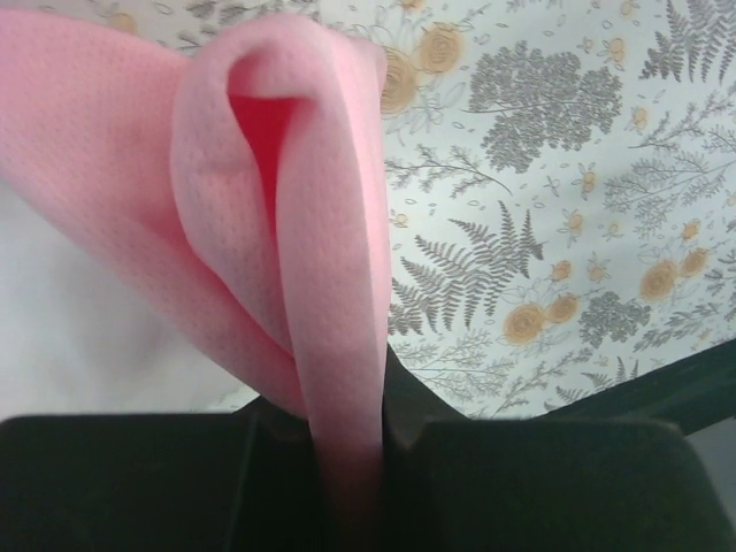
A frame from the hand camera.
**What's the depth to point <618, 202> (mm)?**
380 millimetres

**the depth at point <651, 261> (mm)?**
416 millimetres

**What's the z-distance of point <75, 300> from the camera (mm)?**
251 millimetres

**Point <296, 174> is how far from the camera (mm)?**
75 millimetres

